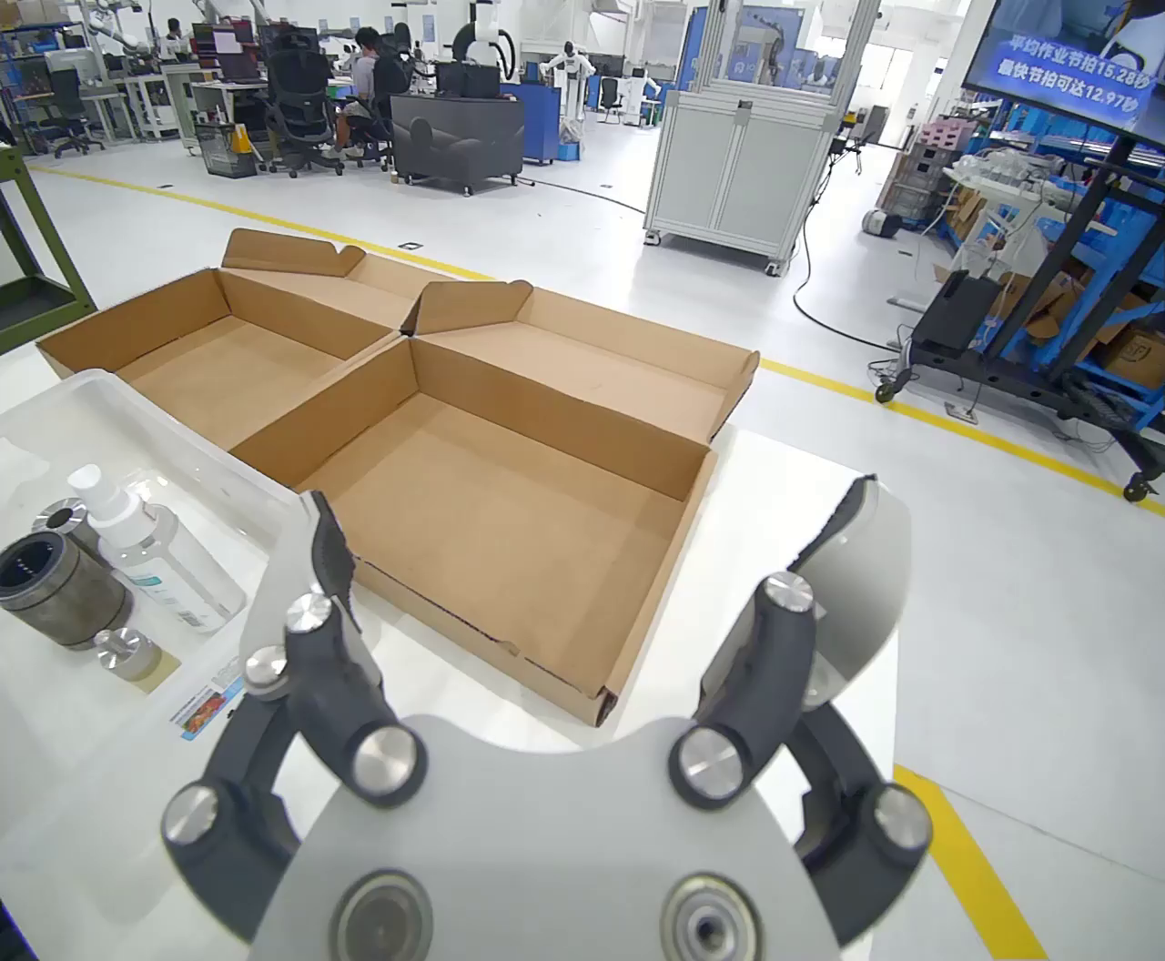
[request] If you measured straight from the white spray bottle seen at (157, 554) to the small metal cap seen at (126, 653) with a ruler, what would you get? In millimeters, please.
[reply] Approximately 65mm.
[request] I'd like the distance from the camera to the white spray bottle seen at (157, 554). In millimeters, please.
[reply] Approximately 234mm.
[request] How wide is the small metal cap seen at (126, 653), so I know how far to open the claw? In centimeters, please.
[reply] Approximately 2.6cm.
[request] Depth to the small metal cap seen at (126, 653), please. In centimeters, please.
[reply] Approximately 23.7cm.
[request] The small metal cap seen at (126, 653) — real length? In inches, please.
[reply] Approximately 1.5in.
